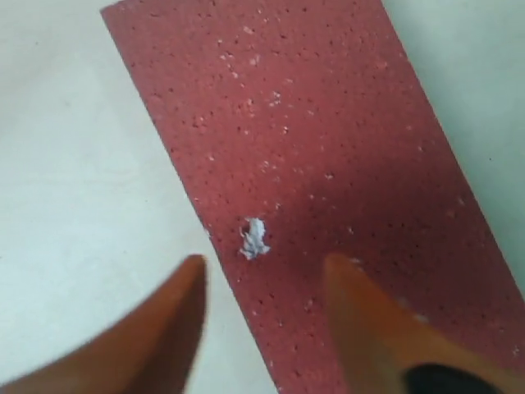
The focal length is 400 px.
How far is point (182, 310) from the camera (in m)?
0.09
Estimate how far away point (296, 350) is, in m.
0.17
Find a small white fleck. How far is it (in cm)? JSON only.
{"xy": [253, 238], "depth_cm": 16.9}
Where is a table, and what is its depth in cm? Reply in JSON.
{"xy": [75, 205], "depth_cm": 21.6}
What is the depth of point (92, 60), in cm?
22.1
